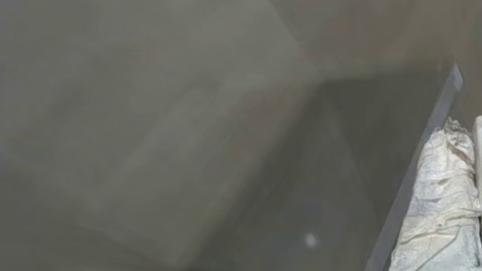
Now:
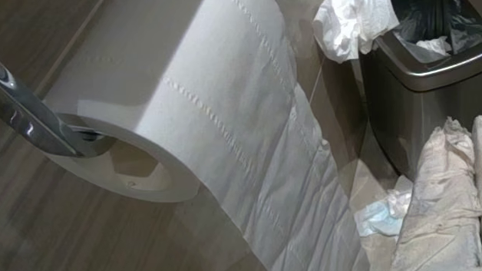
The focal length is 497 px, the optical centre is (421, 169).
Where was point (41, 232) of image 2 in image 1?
out of view
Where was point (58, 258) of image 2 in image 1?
out of view
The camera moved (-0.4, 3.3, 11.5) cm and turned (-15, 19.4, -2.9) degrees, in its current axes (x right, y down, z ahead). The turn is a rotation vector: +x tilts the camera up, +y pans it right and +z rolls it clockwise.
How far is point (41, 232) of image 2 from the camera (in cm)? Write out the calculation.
In image 1: out of view, so can't triangulate
Estimated depth ≈ 23.4 cm
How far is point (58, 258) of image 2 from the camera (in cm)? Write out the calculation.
In image 1: out of view, so can't triangulate
Estimated depth ≈ 24.6 cm
